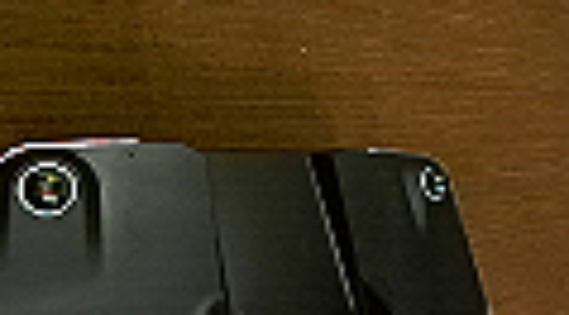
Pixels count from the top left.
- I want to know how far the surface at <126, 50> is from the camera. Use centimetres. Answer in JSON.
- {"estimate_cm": 83.5}
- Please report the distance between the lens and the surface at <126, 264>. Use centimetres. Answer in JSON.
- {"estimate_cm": 45.6}
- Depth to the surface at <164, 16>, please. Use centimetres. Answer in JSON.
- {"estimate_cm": 87.5}
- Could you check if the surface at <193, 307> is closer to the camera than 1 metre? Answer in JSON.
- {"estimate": true}
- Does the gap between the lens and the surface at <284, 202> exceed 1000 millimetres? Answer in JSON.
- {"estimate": false}
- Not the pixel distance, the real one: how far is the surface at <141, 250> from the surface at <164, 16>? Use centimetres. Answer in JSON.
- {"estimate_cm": 56.7}
